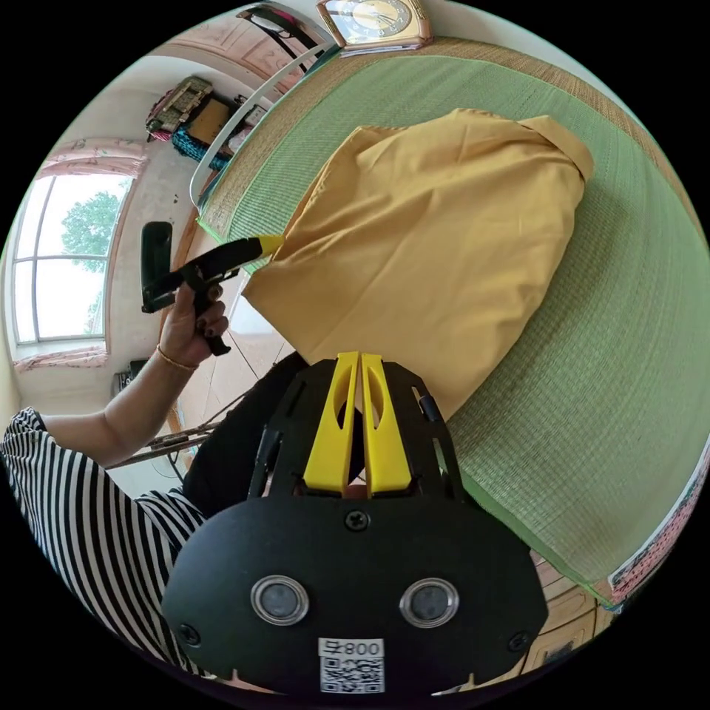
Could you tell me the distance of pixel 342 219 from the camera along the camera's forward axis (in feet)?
0.649

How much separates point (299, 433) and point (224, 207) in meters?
0.595

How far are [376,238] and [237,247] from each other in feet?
0.477

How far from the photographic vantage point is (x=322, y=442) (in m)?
0.071

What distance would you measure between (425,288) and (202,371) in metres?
2.174

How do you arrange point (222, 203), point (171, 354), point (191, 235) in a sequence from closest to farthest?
point (171, 354) → point (222, 203) → point (191, 235)

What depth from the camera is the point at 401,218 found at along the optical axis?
170mm

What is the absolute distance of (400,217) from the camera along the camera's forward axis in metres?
0.170

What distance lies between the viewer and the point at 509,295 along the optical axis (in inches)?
5.49

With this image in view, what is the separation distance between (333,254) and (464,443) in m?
0.238

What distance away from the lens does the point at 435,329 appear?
0.171m

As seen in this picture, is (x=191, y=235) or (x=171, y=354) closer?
(x=171, y=354)

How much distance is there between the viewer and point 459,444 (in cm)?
18.7

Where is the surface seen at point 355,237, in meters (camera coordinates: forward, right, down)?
(0.190, -0.001, -0.127)

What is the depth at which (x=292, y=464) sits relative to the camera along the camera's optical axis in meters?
0.063

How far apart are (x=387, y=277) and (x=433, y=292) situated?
0.148 feet

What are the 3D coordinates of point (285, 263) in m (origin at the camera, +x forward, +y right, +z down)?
(0.218, -0.083, -0.114)

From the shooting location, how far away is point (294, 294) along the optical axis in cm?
21.7

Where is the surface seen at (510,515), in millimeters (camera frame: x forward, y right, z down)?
(157, 175, 174)

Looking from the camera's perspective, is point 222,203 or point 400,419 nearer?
point 400,419

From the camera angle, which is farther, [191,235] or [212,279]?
[191,235]

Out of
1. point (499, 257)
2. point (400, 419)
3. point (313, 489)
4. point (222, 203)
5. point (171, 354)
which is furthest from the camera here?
point (222, 203)

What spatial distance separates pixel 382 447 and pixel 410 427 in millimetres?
14
